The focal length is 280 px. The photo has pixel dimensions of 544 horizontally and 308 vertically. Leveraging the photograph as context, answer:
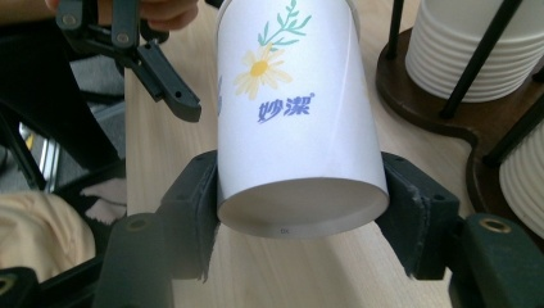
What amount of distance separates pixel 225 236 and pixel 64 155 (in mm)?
1361

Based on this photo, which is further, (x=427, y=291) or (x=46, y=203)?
(x=46, y=203)

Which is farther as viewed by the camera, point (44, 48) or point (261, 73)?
point (44, 48)

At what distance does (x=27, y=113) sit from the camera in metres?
0.355

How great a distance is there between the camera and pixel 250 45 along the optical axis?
77 millimetres

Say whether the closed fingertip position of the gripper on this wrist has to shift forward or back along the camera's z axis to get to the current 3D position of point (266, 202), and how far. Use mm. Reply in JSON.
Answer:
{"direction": "back", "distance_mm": 42}

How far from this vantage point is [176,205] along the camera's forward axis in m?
0.062

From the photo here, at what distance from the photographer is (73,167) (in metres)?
1.166

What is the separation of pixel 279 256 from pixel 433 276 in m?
0.102

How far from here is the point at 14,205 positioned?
0.279m

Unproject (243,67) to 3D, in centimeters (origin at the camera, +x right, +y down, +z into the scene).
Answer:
(-0.8, -2.3, 7.6)

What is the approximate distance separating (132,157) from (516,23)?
25.6 centimetres

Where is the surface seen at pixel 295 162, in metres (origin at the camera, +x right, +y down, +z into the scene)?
(0.005, 0.002, 0.061)

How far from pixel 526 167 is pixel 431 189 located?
0.311 feet

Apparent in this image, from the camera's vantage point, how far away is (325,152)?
62mm

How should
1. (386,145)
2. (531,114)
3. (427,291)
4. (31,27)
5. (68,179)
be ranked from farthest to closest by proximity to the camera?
(68,179) > (31,27) > (386,145) > (427,291) > (531,114)

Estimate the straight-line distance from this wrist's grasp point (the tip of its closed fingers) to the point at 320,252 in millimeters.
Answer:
71

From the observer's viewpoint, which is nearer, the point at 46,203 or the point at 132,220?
the point at 132,220

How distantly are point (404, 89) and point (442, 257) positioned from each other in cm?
15.2

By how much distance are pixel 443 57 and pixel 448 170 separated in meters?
0.067

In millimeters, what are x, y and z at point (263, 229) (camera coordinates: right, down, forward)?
(-2, 24, 88)

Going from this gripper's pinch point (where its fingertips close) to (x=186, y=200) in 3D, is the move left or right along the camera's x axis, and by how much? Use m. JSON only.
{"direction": "left", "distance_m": 0.028}

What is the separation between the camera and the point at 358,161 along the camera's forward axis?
6.6cm

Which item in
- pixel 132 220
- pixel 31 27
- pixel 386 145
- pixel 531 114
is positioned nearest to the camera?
pixel 132 220

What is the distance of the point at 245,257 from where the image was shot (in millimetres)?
166

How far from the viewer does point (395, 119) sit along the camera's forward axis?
0.195 metres

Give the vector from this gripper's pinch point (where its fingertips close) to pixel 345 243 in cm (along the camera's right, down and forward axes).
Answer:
(3.4, 4.5, 4.6)
